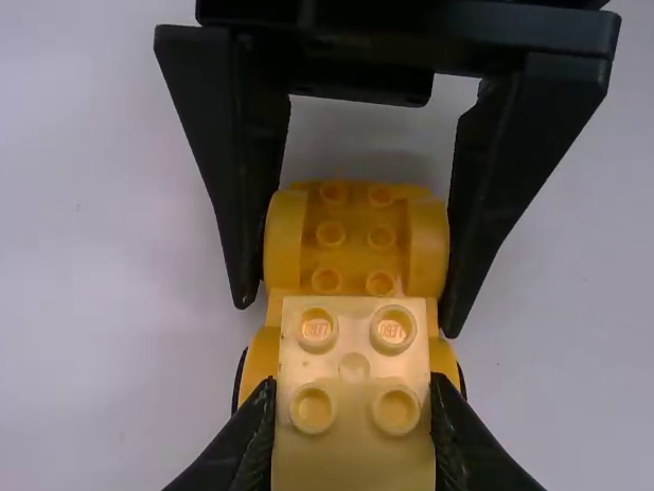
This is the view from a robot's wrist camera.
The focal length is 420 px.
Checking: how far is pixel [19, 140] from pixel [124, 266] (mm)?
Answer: Looks like 85 mm.
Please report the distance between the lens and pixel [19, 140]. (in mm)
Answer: Approximately 182 mm.
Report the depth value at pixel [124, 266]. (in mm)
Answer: About 153 mm from the camera.
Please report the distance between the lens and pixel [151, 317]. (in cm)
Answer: It's roughly 14.4 cm from the lens.
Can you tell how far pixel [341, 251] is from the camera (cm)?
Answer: Somewhere near 12.2 cm.
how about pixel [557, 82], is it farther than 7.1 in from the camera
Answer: nope
